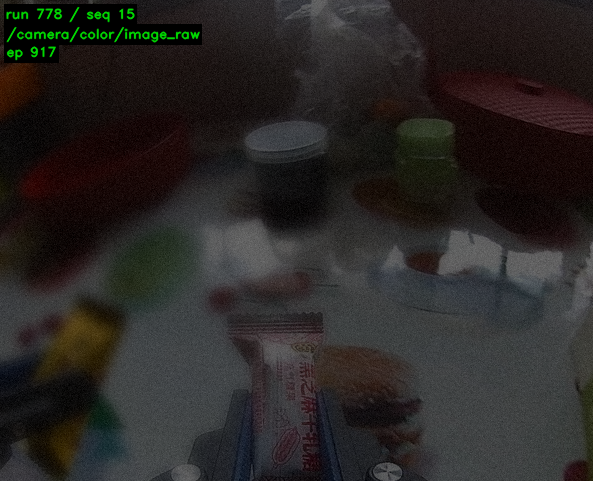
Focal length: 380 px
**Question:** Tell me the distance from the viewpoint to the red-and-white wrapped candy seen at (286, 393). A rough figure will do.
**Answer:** approx. 4 inches

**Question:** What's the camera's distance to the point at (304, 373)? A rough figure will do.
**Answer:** approx. 4 inches

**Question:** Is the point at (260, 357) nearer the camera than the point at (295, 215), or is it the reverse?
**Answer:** the point at (260, 357)

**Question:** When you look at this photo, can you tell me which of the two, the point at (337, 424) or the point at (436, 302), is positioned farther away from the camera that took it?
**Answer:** the point at (436, 302)

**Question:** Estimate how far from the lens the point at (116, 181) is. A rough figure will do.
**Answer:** approx. 13 inches

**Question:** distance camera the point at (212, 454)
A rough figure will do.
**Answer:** approx. 3 inches

